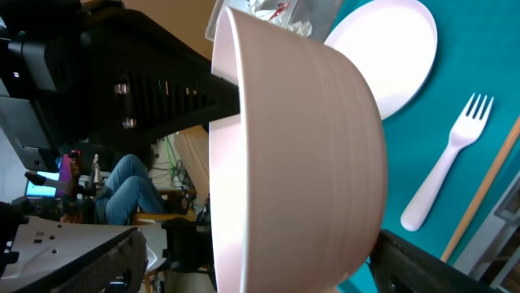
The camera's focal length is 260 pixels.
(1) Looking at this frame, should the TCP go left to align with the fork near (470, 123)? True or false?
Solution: false
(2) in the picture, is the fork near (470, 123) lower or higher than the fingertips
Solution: In the picture, the fork near (470, 123) appears higher than the fingertips.
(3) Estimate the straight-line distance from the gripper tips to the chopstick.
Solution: approx 0.281 m
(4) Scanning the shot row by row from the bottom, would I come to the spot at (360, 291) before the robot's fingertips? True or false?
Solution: True.
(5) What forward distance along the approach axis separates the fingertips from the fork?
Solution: 0.182 m ahead.
